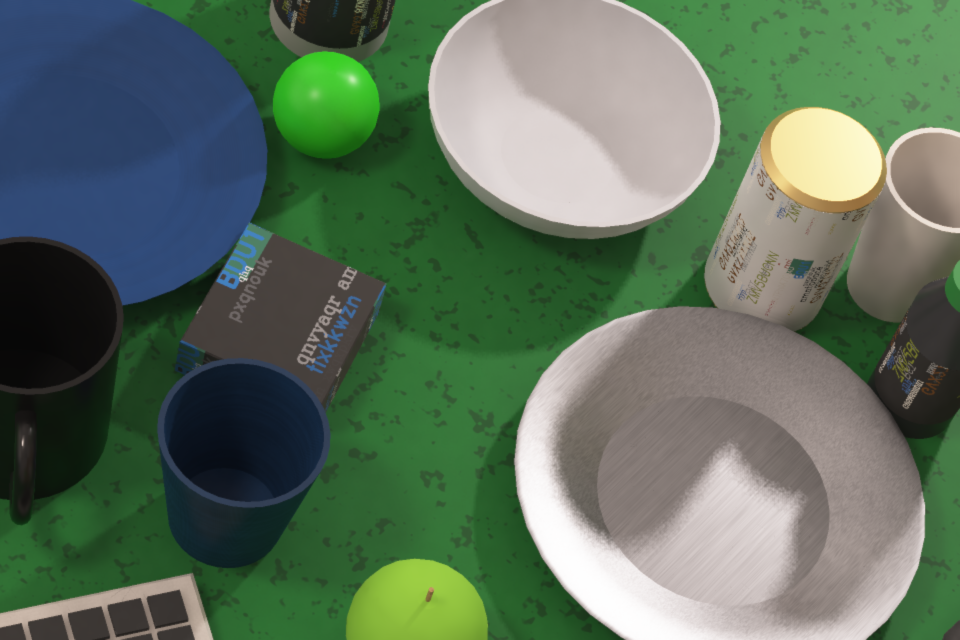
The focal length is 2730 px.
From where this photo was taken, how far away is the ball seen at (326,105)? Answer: About 1.42 m.
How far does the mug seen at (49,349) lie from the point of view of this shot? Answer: About 1.36 m.
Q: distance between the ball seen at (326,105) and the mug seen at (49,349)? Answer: About 0.20 m.
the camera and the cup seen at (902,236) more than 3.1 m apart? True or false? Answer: False.
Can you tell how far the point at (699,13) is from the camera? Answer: About 1.58 m.
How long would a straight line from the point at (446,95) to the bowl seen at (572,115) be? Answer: About 0.08 m.
